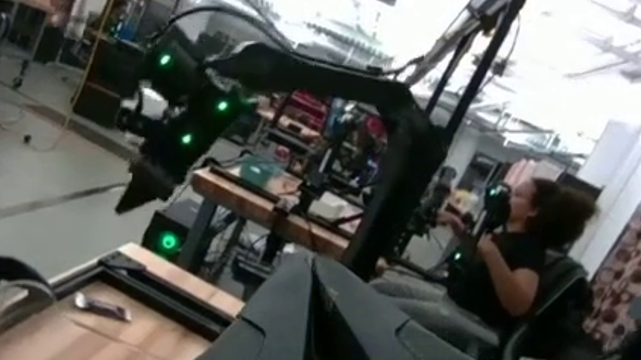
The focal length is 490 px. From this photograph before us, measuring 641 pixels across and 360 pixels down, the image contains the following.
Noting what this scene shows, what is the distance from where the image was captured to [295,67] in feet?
1.949

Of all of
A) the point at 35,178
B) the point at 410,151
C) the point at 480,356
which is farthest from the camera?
the point at 35,178

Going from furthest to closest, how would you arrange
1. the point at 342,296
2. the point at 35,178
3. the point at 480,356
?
the point at 35,178 > the point at 480,356 > the point at 342,296

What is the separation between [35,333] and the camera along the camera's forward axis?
554mm

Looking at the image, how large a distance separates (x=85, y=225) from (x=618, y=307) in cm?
334.0

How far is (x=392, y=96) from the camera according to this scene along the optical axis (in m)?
0.645

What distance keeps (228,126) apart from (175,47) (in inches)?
4.28

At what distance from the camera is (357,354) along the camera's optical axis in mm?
69

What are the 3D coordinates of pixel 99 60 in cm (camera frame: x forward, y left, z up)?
(501.4, 233.8, 127.2)

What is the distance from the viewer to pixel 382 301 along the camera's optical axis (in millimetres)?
81

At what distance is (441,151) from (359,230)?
6.41 inches

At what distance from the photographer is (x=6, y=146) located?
3484mm

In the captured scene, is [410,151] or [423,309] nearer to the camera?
[410,151]

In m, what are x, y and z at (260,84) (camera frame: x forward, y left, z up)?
(0.583, 0.072, 0.113)

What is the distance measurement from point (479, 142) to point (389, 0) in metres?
1.659

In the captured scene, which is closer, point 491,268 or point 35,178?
point 491,268

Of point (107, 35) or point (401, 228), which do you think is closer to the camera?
point (401, 228)

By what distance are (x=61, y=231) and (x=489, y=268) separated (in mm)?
2275

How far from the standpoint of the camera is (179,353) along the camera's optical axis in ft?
2.174

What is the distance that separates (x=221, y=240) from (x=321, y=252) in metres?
1.171

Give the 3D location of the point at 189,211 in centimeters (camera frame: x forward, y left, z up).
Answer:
(230.3, 63.1, -15.3)

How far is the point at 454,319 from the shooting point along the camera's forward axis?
1968mm

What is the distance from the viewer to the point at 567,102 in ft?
16.038
